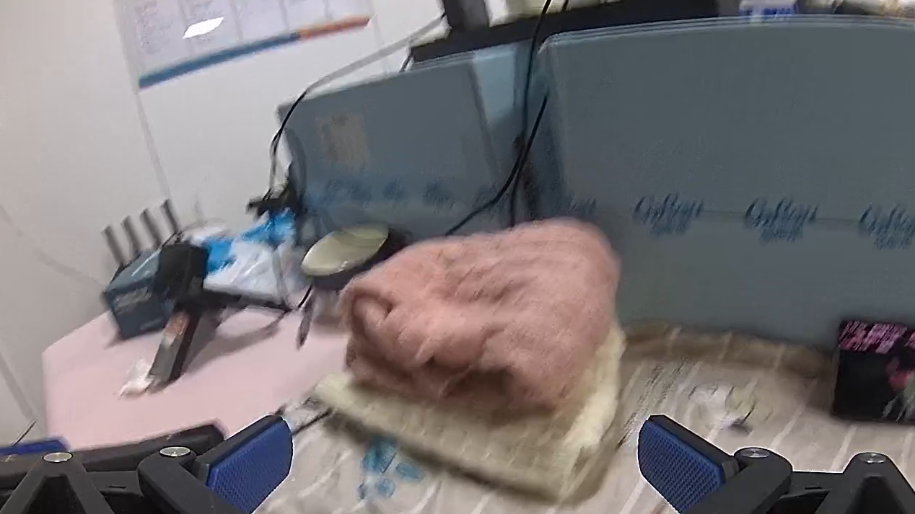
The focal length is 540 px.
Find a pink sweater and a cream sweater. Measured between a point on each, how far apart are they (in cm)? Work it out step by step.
Pink sweater: at (488, 308), depth ≈ 37.7 cm
Cream sweater: at (480, 432), depth ≈ 36.1 cm
Gap across the image ≈ 8.5 cm
Depth gap = 37.7 - 36.1 = 1.6 cm
Distance = sqrt(gap across the image^2 + depth gap^2) = sqrt(8.5^2 + 1.6^2) = 8.6 cm
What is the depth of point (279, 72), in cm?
208.0
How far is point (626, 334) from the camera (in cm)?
44.5
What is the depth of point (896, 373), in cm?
29.6
